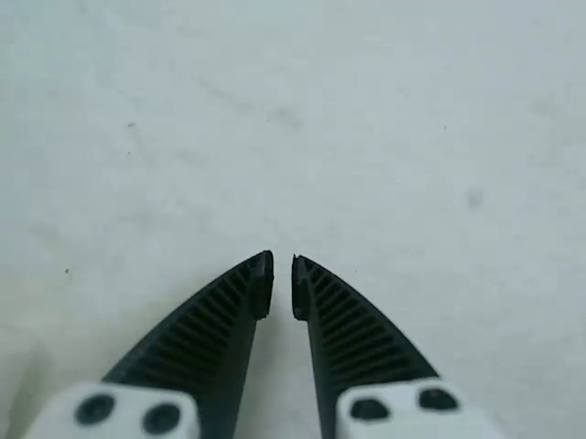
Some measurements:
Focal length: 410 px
true distance point [446, 355] to point [368, 400]	99 millimetres
point [368, 400] distance to camera	77 millimetres
depth order point [257, 286] vs point [446, 355] - farther	point [446, 355]
